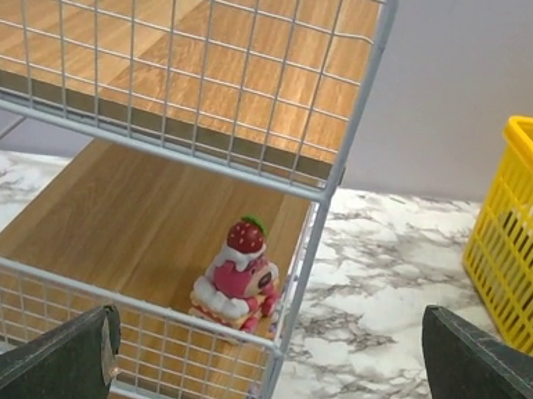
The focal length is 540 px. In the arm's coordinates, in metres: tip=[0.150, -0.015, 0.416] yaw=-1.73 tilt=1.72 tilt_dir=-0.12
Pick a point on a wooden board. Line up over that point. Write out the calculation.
Wooden board: pixel (49, 57)
Spot straight below the gripper: below the image
Error right in the image ~ -0.093 m
Error up in the image ~ 0.108 m
Image right, in the arm's axes = (cos(yaw), sin(yaw)) = (cos(-1.73), sin(-1.73)) = (-0.159, -0.987)
Image up, in the arm's axes = (-sin(yaw), cos(yaw)) = (0.987, -0.159)
Move = error right * image right + error up * image up = -0.093 * (-0.159, -0.987) + 0.108 * (0.987, -0.159) = (0.121, 0.075) m
New position = tip + move = (0.150, -0.015) + (0.121, 0.075) = (0.271, 0.060) m
Distance to move = sqrt(0.121**2 + 0.075**2) = 0.142 m
Lined up already (within 0.02 m)? 0.142 >= 0.02, so no
